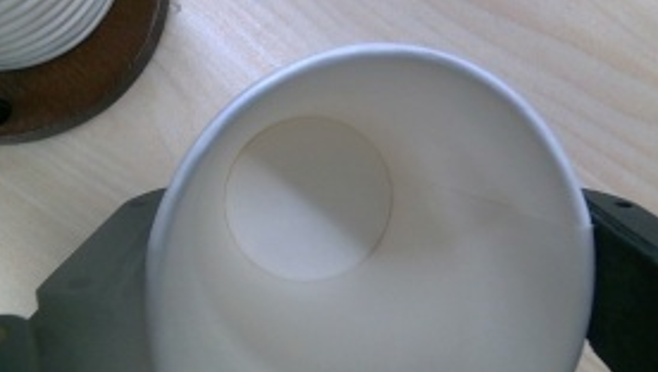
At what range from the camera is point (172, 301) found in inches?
2.91

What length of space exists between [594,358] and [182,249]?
16.5 centimetres

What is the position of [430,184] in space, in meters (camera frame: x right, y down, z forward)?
(0.022, 0.000, 0.112)

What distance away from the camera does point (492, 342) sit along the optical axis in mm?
91

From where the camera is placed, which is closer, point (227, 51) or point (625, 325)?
point (625, 325)

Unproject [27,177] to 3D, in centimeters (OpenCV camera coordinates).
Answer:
(-9.7, -0.3, 16.5)

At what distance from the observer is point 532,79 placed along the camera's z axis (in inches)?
7.39

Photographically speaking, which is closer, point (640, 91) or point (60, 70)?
point (60, 70)

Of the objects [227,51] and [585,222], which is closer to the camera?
[585,222]

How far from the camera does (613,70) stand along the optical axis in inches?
7.55

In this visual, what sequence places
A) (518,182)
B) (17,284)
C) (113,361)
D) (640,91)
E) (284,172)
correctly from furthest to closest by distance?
(640,91) → (17,284) → (284,172) → (518,182) → (113,361)

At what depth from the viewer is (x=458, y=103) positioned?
0.274 ft

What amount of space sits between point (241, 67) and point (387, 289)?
9.4cm

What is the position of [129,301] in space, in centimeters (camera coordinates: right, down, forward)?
(-2.5, 1.5, 6.6)

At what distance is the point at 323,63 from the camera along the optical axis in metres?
0.071

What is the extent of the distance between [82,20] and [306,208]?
0.085 m

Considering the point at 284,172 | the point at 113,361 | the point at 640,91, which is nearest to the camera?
the point at 113,361

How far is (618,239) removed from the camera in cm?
7.6

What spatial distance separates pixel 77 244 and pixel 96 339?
0.382 ft

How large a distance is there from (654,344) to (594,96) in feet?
0.468

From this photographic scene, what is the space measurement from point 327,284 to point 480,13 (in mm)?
115

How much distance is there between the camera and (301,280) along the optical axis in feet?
0.454

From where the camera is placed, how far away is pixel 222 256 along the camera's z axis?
11.7 cm
